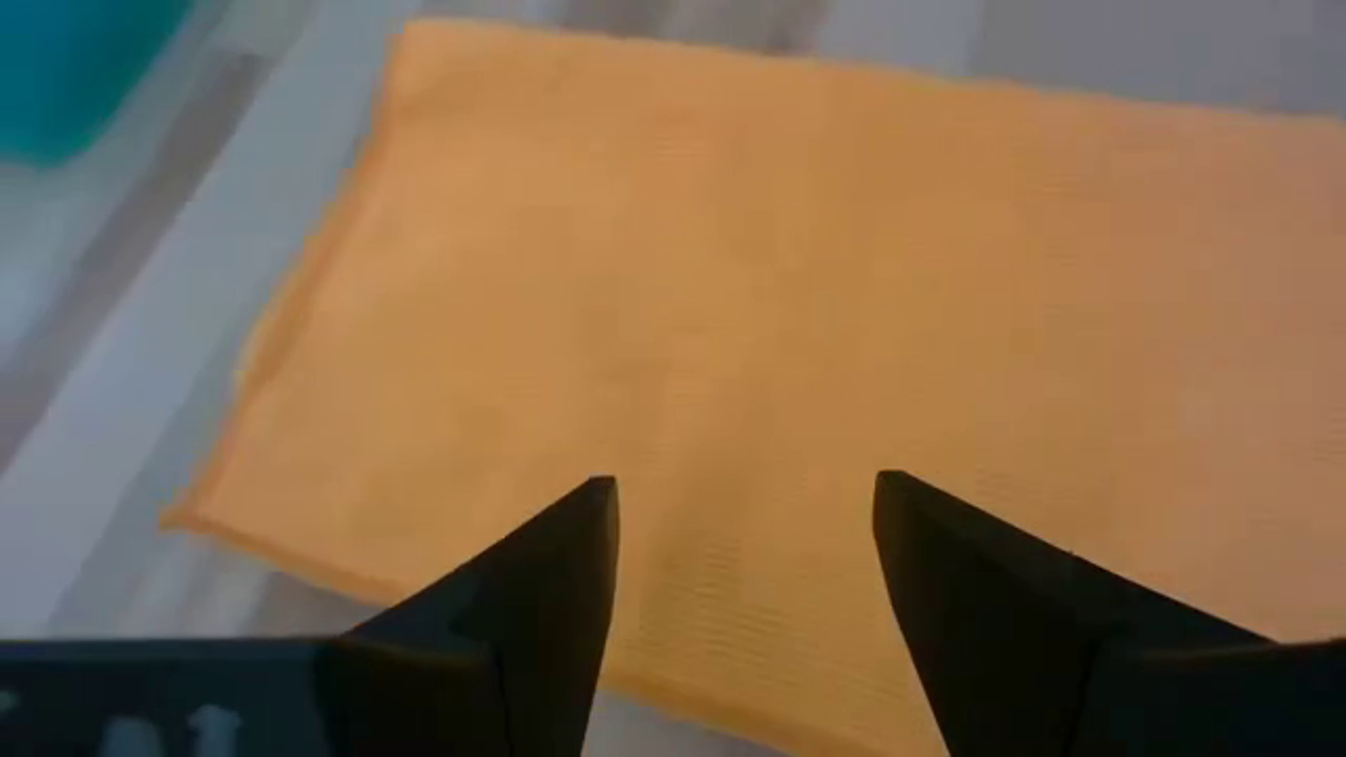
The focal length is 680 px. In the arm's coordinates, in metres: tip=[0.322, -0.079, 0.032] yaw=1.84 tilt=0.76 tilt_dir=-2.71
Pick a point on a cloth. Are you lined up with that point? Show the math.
Cloth: at (842, 274)
Going straight down, the gripper lands at: (753, 541)
Offset right in the picture: about 0.024 m
Offset up in the picture: about 0.061 m
Picture right, in the arm's axes = (cos(yaw), sin(yaw)) = (cos(1.84), sin(1.84)) = (-0.266, 0.964)
Picture up, in the arm's axes = (-sin(yaw), cos(yaw)) = (-0.964, -0.266)
Move = offset right * picture right + offset up * picture up = 0.024 * (-0.266, 0.964) + 0.061 * (-0.964, -0.266) = (-0.065, 0.007) m
Target = tip + move = (0.322, -0.079) + (-0.065, 0.007) = (0.257, -0.072) m
Distance to move = sqrt((-0.065)^2 + 0.007^2) = 0.065 m
Lined up (within 0.02 m)? 0.065 >= 0.02, so no
